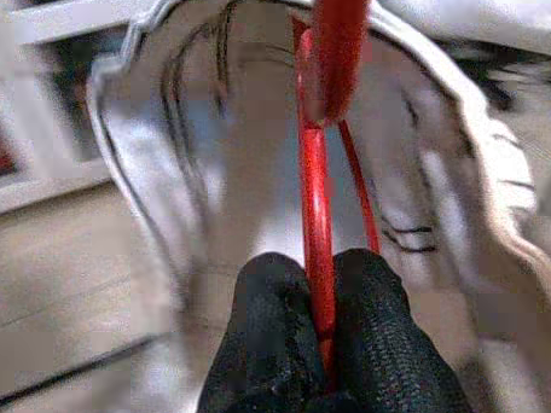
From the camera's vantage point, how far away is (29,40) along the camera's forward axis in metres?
0.987

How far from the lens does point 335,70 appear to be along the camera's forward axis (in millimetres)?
62

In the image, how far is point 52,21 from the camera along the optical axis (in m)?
0.980

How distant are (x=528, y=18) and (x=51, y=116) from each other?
1.061 meters

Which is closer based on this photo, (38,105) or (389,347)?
(389,347)

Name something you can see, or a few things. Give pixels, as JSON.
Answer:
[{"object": "red hanger", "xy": [317, 204]}]

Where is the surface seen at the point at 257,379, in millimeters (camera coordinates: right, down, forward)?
(-2, 22, 60)

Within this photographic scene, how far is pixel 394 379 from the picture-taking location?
0.061m

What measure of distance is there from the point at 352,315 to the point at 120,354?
0.879 meters

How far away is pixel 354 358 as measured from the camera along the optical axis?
65 millimetres

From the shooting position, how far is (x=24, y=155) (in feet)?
3.704

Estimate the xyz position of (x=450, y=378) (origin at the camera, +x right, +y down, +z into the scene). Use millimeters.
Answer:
(23, 23, 63)

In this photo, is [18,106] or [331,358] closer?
[331,358]

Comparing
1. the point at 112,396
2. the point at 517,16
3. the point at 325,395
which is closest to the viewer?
the point at 325,395

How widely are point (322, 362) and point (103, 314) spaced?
3.163 feet

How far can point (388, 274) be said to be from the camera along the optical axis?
0.081 metres

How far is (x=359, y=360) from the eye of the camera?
65 millimetres
